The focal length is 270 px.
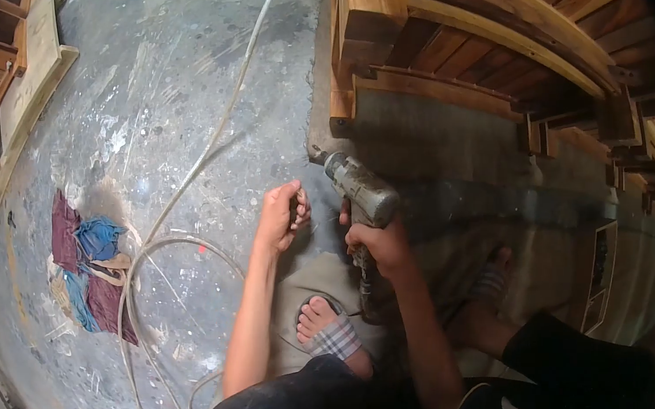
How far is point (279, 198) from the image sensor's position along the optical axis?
1.338ft

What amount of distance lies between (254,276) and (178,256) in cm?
23.7

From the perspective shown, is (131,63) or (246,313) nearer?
(246,313)

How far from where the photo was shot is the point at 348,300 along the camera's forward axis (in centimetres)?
50.5

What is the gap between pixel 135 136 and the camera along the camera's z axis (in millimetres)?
485

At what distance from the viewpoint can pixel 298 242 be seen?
0.516 m

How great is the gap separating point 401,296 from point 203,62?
23.54 inches

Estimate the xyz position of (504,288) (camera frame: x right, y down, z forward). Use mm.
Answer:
(389, 170, 471)

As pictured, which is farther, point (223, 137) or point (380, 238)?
point (223, 137)

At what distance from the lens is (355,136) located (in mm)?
509

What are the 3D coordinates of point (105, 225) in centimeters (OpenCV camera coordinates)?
(-52.3, 3.9, 47.8)

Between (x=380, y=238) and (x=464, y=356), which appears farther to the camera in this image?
(x=464, y=356)

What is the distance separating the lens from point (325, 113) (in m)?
0.503

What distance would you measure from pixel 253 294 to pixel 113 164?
0.475 metres

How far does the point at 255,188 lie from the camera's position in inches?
19.96

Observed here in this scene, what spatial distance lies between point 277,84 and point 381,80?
0.671 ft

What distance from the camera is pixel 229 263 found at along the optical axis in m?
0.512

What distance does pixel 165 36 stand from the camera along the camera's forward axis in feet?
1.565

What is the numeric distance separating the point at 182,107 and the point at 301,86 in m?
0.255

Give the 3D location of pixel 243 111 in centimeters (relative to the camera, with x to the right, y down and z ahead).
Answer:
(-16.3, -19.0, 49.9)

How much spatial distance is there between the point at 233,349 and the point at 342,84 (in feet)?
1.580
